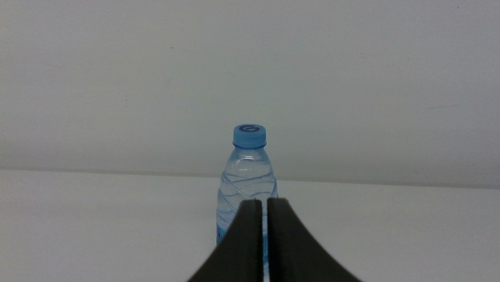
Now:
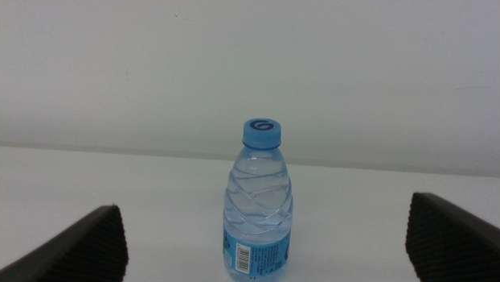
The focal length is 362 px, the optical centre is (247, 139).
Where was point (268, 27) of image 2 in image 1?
[255, 55]
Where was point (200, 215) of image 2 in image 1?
[195, 224]
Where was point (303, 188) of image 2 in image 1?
[290, 199]
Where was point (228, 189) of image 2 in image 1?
[221, 187]
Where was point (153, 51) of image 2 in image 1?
[151, 78]
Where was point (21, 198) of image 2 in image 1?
[26, 212]
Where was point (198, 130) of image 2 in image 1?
[192, 150]
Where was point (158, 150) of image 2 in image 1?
[154, 170]
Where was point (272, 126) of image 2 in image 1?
[258, 129]
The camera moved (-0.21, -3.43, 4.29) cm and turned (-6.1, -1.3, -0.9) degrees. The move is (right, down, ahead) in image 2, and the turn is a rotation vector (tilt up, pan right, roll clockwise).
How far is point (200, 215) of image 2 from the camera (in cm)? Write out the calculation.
Match in image 1: (195, 224)
Lens distortion: small
Without the rotation = (195, 224) rotated by (6.1, 1.3, 0.9) degrees = (203, 183)
Parallax in y = 183 − 215 = -32 px
Pixels from centre = 183 − 139 = 44 px
Depth = (focal length × move down − pixels from centre × move ahead) ÷ parallax = (362 × (-3.43) − 44 × 4.29) ÷ (-32) = (-1241.66 − 188.76) ÷ (-32) = -1430.42 ÷ (-32) = 44.7 cm
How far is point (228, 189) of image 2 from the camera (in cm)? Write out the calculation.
Match in image 1: (221, 187)
Lens distortion: small
Without the rotation = (221, 187) rotated by (6.1, 1.3, 0.9) degrees = (229, 148)
Parallax in y = 148 − 189 = -41 px
Pixels from centre = 148 − 139 = 9 px
Depth = (focal length × move down − pixels from centre × move ahead) ÷ parallax = (362 × (-3.43) − 9 × 4.29) ÷ (-41) = (-1241.66 − 38.61) ÷ (-41) = -1280.27 ÷ (-41) = 31.2 cm
